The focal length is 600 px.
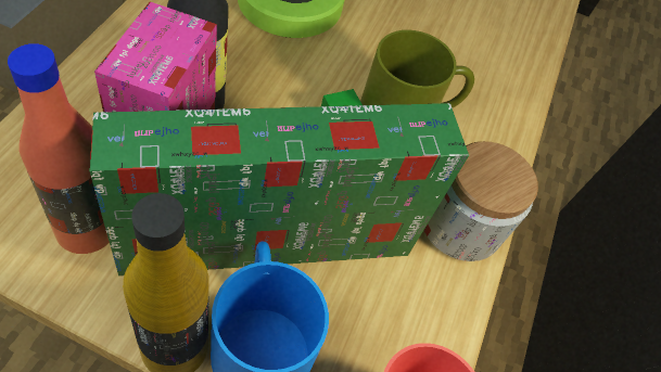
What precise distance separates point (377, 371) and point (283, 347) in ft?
0.29

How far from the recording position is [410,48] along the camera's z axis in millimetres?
685

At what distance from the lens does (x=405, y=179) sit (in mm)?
499

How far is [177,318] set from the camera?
1.338 feet

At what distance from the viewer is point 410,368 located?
0.52 meters

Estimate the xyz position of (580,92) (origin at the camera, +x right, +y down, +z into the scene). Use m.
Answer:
(0.773, -0.291, 1.926)

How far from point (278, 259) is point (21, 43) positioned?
1141 mm

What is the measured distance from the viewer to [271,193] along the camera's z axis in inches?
19.00

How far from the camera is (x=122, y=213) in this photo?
47.0 cm

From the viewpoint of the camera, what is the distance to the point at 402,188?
0.51 meters

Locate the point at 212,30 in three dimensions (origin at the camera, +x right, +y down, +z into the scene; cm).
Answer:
(-10.6, -13.9, 53.1)

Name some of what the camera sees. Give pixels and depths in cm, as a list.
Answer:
- mug (414, 67): 70.7 cm
- jar (483, 203): 55.7 cm

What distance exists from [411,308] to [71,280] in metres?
0.33

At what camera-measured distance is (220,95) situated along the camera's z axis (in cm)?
66.9

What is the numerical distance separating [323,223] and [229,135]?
13.3cm
